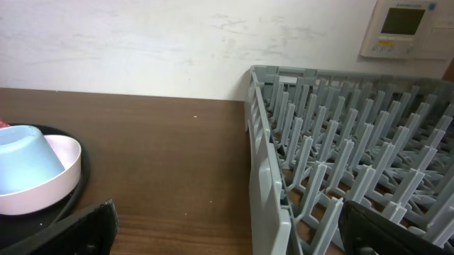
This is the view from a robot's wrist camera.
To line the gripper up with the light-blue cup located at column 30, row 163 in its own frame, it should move 22.6 cm left and 7.8 cm down.
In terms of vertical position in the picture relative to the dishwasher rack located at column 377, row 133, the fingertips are further down.
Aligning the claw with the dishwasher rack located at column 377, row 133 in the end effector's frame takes 26.6 cm right and 10.6 cm down.
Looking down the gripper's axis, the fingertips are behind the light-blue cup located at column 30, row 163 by 14.9 cm.
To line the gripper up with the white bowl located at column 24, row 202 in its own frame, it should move 22.9 cm left and 11.5 cm down.
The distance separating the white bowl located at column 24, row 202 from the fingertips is 28.6 cm.
